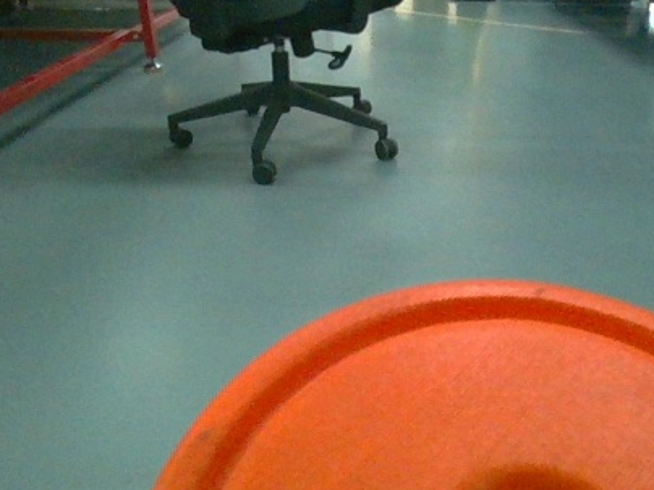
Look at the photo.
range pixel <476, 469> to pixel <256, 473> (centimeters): 3
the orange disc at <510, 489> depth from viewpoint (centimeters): 9
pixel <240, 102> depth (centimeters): 188
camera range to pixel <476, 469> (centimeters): 10
